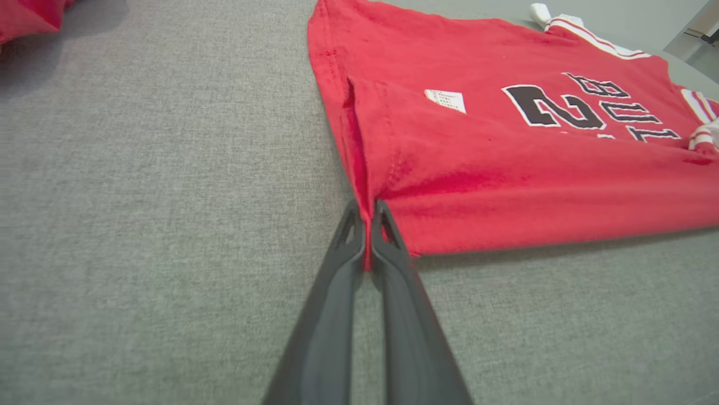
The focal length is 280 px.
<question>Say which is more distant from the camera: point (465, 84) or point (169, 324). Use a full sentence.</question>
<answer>Depth comparison of point (465, 84) and point (169, 324): the farther is point (465, 84).</answer>
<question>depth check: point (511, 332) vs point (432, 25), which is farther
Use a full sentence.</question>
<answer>Of point (511, 332) and point (432, 25), the more distant from the viewpoint is point (432, 25).</answer>
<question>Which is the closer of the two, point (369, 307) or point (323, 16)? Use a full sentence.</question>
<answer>Between point (369, 307) and point (323, 16), the one that comes first in depth is point (369, 307).</answer>
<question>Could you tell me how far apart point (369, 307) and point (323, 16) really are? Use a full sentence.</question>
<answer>Going straight from point (369, 307) to point (323, 16) covers 216 mm.</answer>
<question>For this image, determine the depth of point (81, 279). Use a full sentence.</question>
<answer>In this image, the depth of point (81, 279) is roughly 98 mm.</answer>
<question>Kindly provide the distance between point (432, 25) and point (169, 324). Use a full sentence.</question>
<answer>The distance from point (432, 25) to point (169, 324) is 279 mm.</answer>
